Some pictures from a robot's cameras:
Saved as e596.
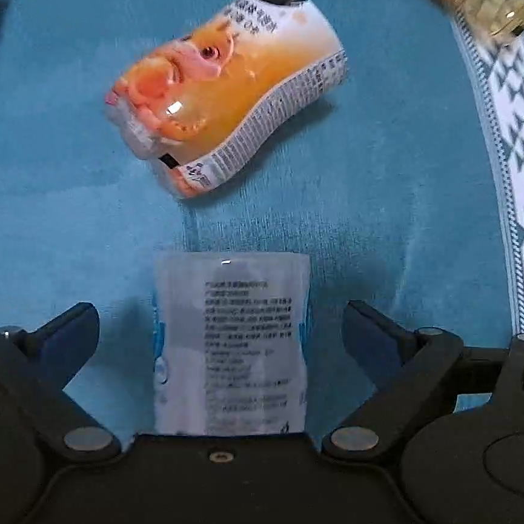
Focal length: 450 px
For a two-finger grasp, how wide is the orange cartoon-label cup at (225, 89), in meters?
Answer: 0.049 meters
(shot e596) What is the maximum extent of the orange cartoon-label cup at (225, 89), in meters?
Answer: 0.087 meters
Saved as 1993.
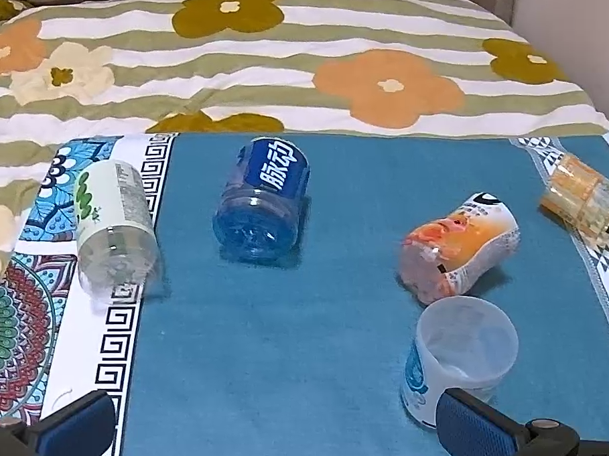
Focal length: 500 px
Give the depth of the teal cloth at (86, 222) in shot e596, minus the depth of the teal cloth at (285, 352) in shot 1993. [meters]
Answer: -0.144 meters
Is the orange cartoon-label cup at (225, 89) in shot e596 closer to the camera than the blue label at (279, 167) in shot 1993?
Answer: yes
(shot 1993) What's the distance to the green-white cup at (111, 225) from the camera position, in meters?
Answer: 0.339 meters
